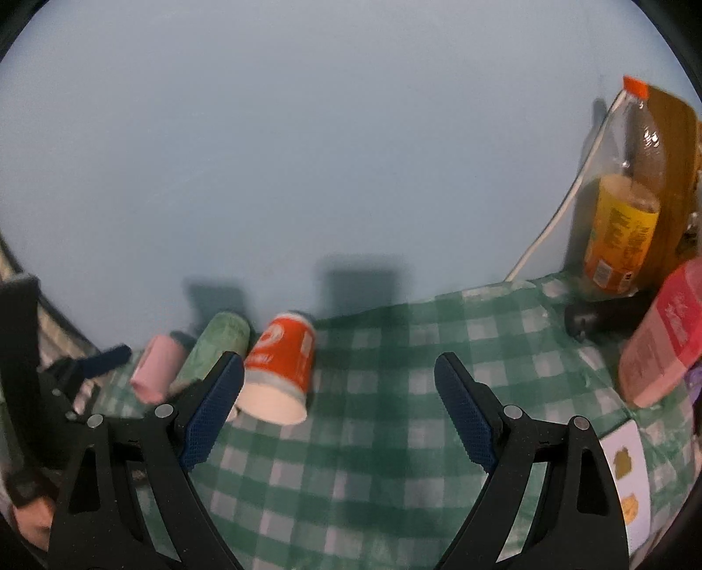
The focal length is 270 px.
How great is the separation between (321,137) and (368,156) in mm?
43

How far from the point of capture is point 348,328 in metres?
0.33

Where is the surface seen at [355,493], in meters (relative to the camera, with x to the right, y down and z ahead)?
(0.012, 0.183, 0.187)

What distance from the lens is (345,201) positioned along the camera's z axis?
24.2 cm

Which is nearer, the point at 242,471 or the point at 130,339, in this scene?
the point at 242,471

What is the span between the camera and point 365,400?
0.840 ft

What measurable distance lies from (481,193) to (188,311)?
0.41m

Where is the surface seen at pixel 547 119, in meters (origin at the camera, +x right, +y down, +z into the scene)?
(0.191, -0.153, 0.160)

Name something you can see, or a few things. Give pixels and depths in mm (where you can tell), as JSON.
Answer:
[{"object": "orange drink bottle", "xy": [623, 211]}, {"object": "pink bottle", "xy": [663, 347]}, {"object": "green cup", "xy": [215, 351]}, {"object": "red cup", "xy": [281, 364], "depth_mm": 241}, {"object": "white phone", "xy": [625, 474]}]

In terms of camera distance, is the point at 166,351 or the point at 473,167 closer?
the point at 473,167

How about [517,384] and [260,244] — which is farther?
[260,244]

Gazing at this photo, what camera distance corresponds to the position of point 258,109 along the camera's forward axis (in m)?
0.18

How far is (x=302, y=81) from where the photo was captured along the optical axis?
16.7 centimetres

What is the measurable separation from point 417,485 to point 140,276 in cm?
42.1

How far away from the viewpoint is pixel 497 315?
271 mm

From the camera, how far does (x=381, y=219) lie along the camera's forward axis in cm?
25.3

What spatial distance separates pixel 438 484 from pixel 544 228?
0.28m

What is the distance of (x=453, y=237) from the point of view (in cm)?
26.2
